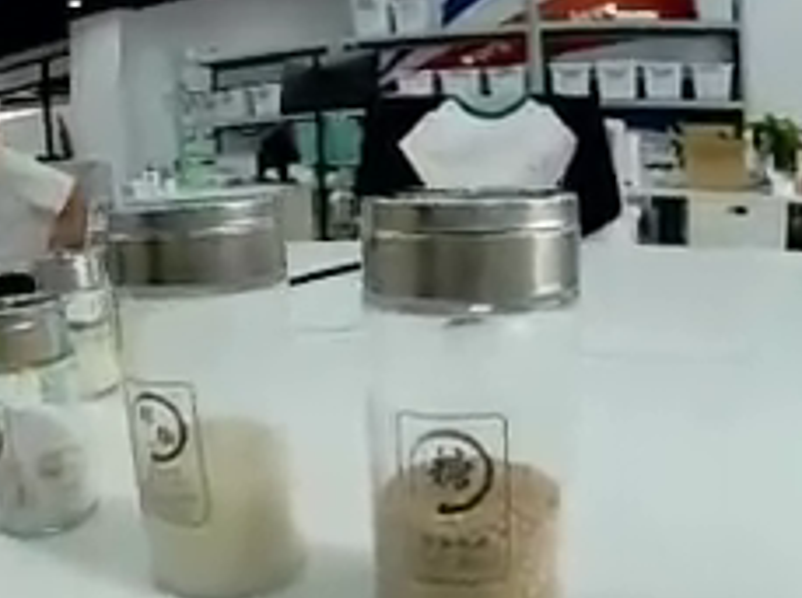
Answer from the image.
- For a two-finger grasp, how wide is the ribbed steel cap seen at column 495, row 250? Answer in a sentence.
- The real width of the ribbed steel cap seen at column 495, row 250 is roughly 2.5 centimeters.
